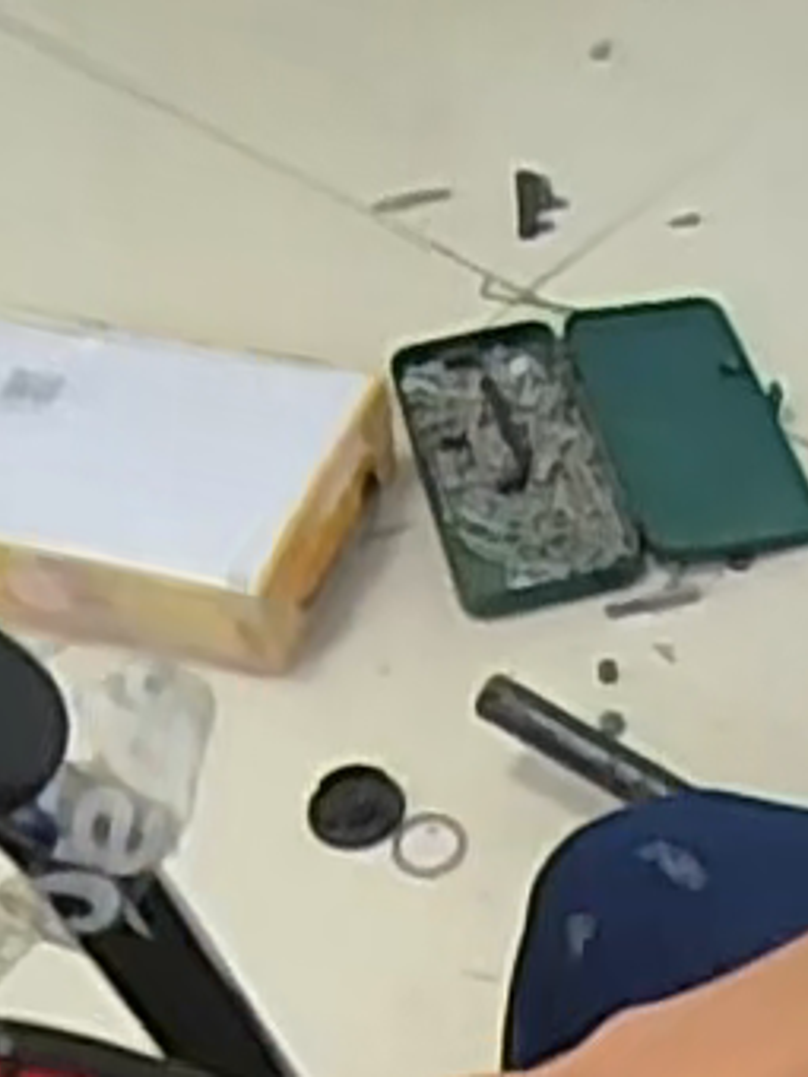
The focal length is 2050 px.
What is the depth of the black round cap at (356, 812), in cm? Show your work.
Edge pixels: (306, 808), (406, 808)
Real span ≈ 5.8 cm
Span in the image = 406 - 306 = 100 px
Distance = focal length × real span / span in the image = 2050 × 5.8 / 100 = 118.9 cm
